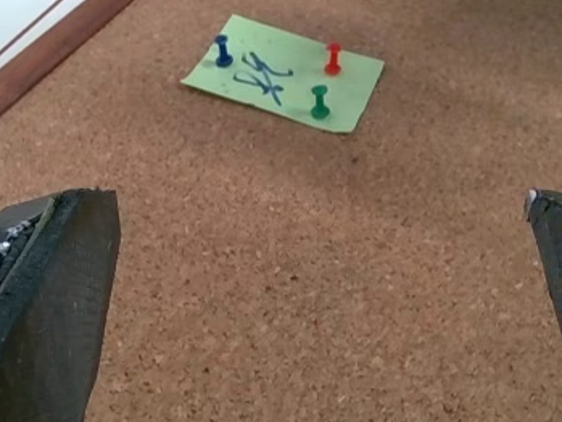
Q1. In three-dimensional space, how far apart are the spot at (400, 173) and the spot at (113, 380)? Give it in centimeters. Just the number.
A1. 12.5

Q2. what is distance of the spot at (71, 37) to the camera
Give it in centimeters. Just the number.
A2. 26.9

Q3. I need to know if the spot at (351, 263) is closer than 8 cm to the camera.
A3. No.

